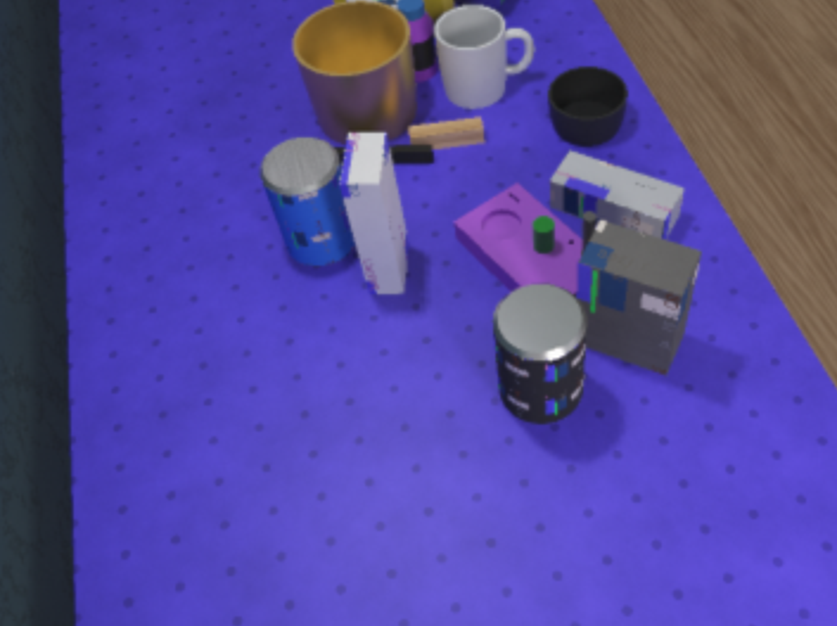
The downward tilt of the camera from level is 54 degrees.
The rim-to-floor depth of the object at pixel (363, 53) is 3.9 inches.
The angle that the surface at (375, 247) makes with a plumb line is 0 degrees.
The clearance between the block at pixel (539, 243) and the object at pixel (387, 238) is 1.9 inches.
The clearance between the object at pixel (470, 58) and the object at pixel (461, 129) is 1.4 inches.
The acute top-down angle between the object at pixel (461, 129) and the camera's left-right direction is 5 degrees.
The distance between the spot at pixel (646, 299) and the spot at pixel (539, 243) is 5.9 inches.
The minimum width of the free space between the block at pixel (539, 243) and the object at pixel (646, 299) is 0.3 inches.
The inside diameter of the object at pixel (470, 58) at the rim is 2.7 inches.
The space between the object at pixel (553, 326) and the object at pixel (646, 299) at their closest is 0.8 inches.
